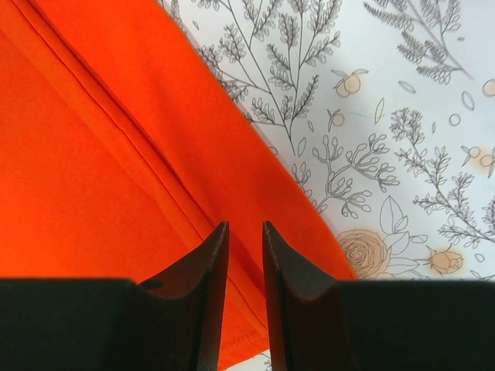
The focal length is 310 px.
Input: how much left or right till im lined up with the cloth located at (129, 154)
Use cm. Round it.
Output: 7 left
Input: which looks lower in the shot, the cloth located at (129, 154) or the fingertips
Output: the fingertips
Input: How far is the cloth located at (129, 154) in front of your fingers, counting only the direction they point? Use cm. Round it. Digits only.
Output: 6
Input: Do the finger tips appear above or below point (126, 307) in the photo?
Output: above
